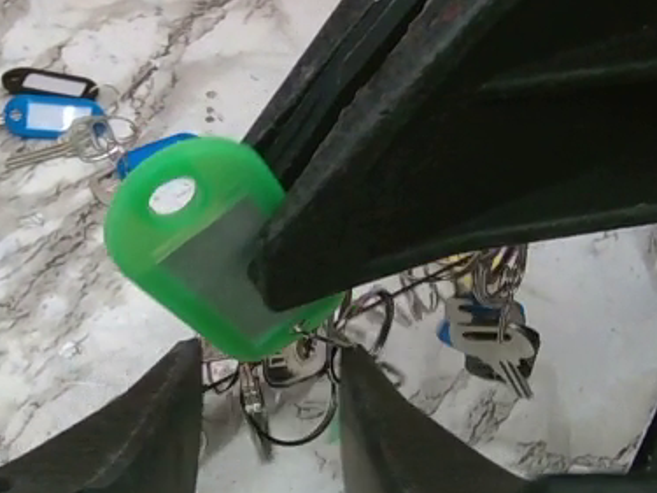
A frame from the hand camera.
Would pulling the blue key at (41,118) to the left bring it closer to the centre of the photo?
no
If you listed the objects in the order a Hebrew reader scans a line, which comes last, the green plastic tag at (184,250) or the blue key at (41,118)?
the blue key
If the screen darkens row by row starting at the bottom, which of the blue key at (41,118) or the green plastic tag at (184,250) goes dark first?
the green plastic tag
